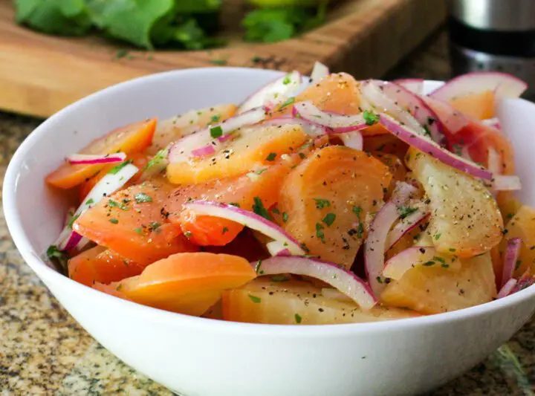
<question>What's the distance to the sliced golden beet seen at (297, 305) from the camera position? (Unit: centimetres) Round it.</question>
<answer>36 cm</answer>
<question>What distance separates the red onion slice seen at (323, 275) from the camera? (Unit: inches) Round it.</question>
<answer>14 in</answer>
